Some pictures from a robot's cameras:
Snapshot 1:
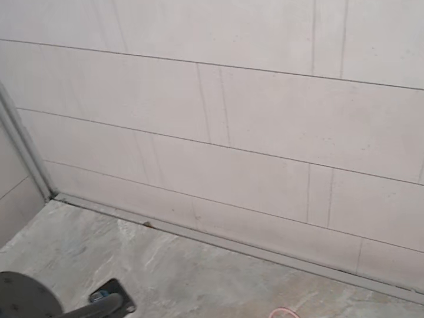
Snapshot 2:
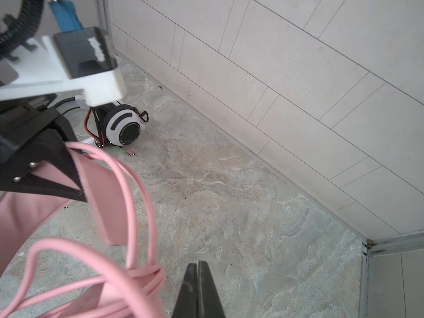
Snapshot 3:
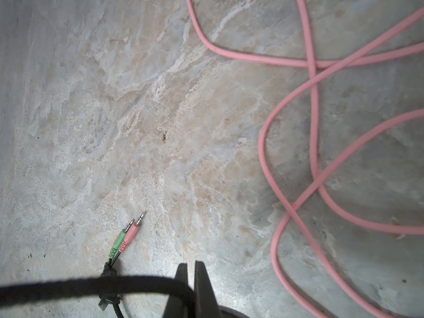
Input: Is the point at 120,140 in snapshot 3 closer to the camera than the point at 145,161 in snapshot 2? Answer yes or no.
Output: yes
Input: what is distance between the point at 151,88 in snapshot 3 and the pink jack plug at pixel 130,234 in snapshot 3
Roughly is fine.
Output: approx. 6 inches
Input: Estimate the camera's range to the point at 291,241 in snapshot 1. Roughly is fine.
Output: approx. 29 inches
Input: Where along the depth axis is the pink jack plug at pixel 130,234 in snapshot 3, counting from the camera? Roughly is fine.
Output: approx. 7 inches
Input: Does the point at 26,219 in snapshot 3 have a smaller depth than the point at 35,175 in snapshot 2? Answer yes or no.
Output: no
